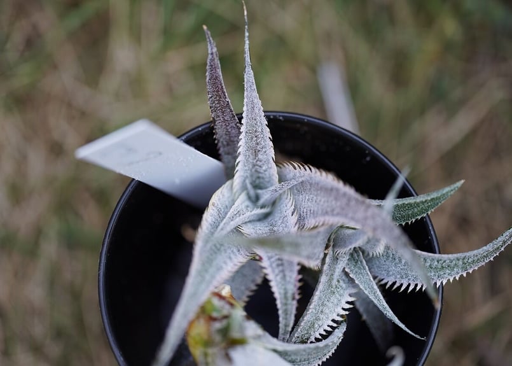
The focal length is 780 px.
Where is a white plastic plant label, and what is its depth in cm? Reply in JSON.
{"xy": [158, 161], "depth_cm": 23.1}
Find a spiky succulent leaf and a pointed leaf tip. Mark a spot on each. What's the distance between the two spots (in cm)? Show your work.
Spiky succulent leaf: at (253, 139), depth ≈ 22.2 cm
Pointed leaf tip: at (221, 109), depth ≈ 23.8 cm
Difference in the image plane ≈ 1.4 cm
Depth difference = 23.8 - 22.2 = 1.6 cm
Straight-line distance = sqrt(difference in the image plane^2 + depth difference^2) = sqrt(1.4^2 + 1.6^2) = 2.1 cm
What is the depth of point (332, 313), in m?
0.23
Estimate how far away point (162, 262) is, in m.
0.30
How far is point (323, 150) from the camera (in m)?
0.28
